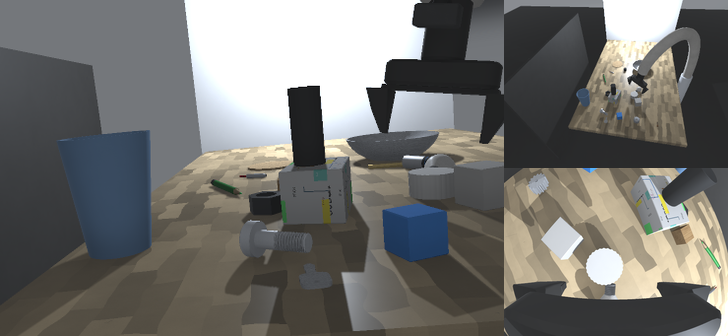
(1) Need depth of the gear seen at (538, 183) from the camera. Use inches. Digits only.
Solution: 5.7
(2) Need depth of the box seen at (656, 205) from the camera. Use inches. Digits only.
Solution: 5.8
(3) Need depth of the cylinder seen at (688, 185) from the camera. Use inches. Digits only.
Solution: 3.8
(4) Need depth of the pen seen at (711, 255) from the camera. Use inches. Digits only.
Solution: 9.1
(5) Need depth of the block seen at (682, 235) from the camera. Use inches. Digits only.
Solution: 7.3
